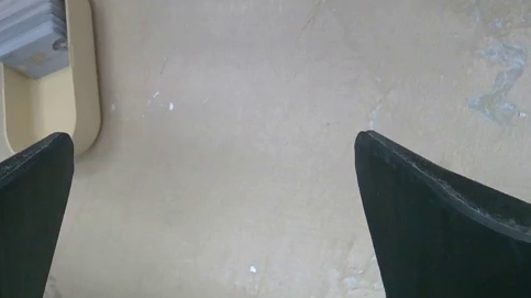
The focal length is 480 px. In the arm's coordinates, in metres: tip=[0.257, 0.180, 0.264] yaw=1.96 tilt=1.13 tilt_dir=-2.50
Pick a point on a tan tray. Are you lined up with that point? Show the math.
Tan tray: at (52, 103)
Going straight down, the gripper lands at: (370, 162)
Gap right in the picture: about -0.339 m
Gap up in the picture: about 0.068 m
Picture right, in the arm's axes = (cos(yaw), sin(yaw)) = (cos(1.96), sin(1.96)) = (-0.379, 0.925)
Picture up, in the arm's axes = (-sin(yaw), cos(yaw)) = (-0.925, -0.379)
Move = gap right * picture right + gap up * picture up = -0.339 * (-0.379, 0.925) + 0.068 * (-0.925, -0.379) = (0.066, -0.339) m
Target = tip + move = (0.257, 0.180) + (0.066, -0.339) = (0.323, -0.159) m
Length of the move = sqrt(0.066^2 + (-0.339)^2) = 0.345 m
Lined up (within 0.02 m)? 0.345 >= 0.02, so no
